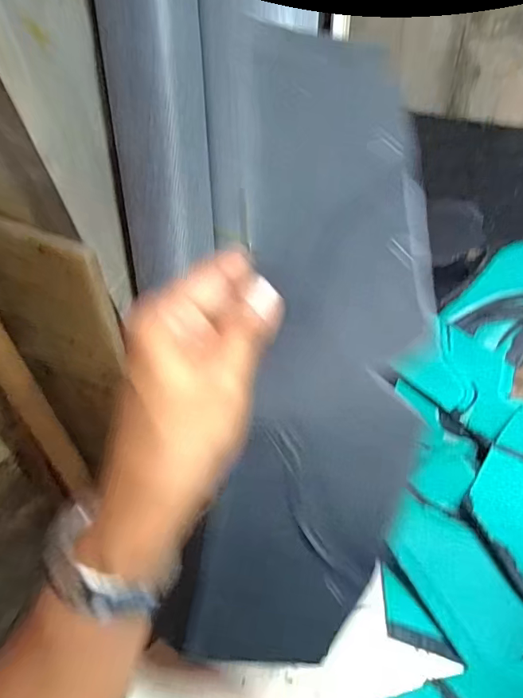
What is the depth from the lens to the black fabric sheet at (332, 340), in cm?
22.2
